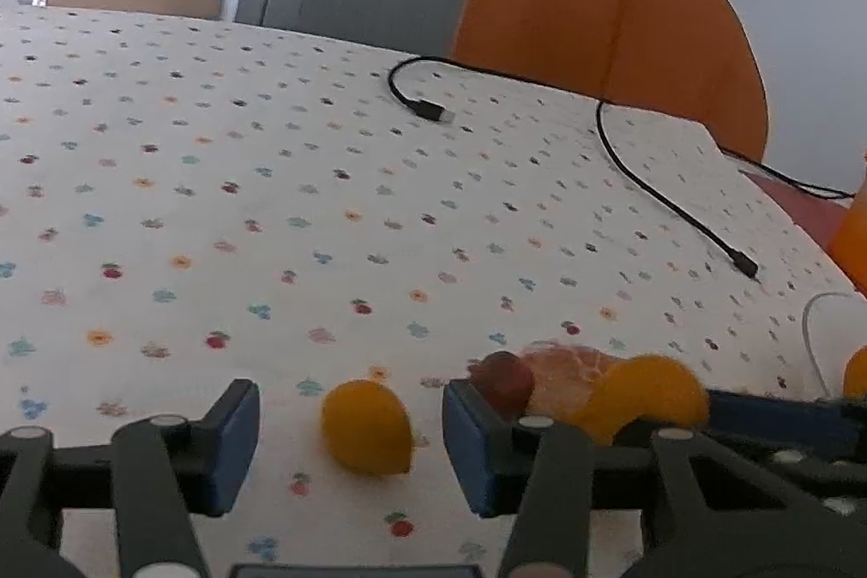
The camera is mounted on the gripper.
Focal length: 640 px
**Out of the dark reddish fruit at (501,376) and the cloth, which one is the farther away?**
the cloth

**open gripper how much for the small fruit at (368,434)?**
approx. 0.025 m

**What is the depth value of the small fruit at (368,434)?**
approx. 0.168 m

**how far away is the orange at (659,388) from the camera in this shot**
approx. 0.161 m

